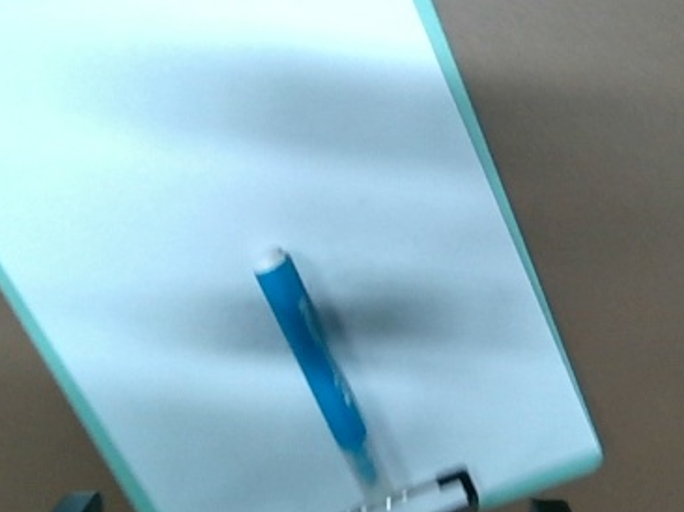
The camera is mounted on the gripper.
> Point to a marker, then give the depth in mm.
(314, 363), 321 mm
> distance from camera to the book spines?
I can't find the book spines in this picture.
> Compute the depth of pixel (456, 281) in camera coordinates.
Around 320 mm.
